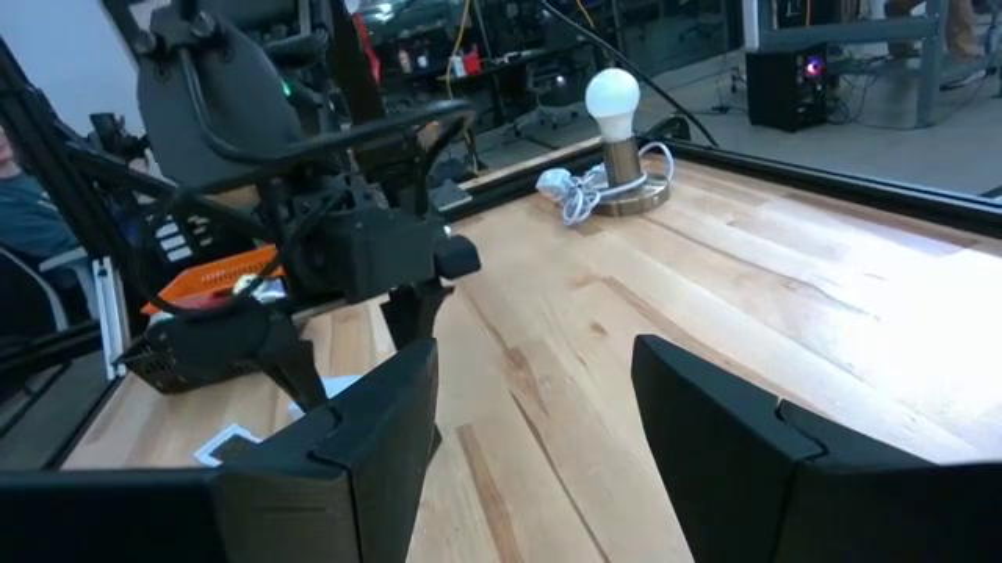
Estimate the width of the white bulb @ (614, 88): is it below 4.4 inches?
Answer:
Yep
Toward which side of the frame must the white bulb be moved to get to the orange tray @ (210, 279)? Say left or right.
Answer:
Left
To reach the white bulb in this image, which way should the orange tray @ (210, 279) go vertically?
Answer:
Up
